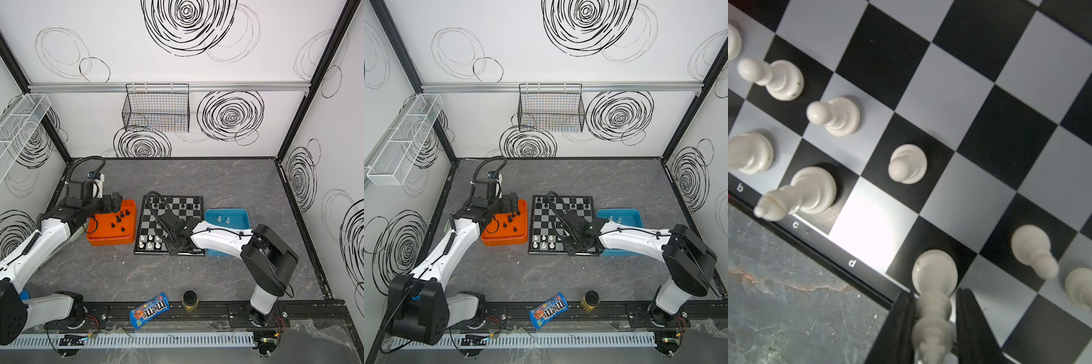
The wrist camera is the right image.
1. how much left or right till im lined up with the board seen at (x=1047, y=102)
4.9 centimetres right.
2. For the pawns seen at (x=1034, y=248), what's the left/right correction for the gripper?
4.2 centimetres right.
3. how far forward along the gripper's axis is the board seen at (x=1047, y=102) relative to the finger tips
Roughly 4.1 centimetres.
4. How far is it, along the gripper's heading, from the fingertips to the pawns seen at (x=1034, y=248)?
Roughly 1.2 centimetres.
